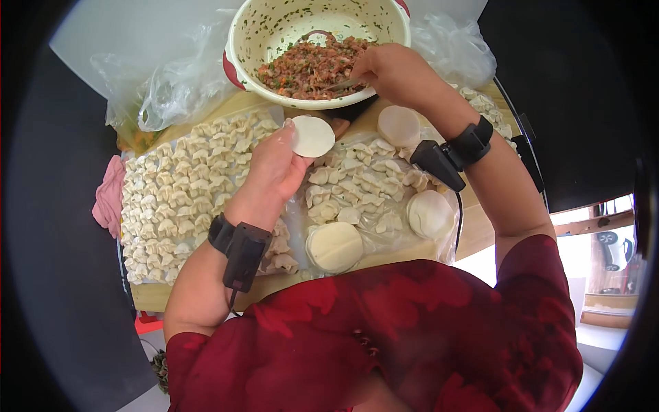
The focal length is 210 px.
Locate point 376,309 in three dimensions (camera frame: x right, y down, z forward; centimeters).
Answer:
(5.0, 10.7, 19.6)

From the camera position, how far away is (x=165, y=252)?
31.6cm

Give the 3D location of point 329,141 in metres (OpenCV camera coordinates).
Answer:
(0.001, -0.094, 0.300)

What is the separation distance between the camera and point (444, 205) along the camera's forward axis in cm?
32.1

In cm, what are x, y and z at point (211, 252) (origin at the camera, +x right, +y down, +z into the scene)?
(-13.4, 5.3, 21.3)

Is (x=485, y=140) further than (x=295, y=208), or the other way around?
(x=295, y=208)

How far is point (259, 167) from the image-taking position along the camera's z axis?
0.23m

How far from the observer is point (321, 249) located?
30.3 centimetres

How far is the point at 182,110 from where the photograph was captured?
34.5 centimetres

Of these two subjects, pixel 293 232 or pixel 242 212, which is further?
pixel 293 232

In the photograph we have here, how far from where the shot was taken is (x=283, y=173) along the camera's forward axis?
246 millimetres

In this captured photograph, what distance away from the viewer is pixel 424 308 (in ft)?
0.60

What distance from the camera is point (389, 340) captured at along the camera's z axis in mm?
169

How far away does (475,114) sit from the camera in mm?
176

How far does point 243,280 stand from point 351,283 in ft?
0.40

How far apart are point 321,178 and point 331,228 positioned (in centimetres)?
8.5

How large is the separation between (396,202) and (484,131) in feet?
0.66

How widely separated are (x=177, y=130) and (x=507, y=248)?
0.66 m

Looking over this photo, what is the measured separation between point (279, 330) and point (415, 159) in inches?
9.49

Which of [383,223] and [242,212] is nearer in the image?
[242,212]

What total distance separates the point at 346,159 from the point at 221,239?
0.755ft
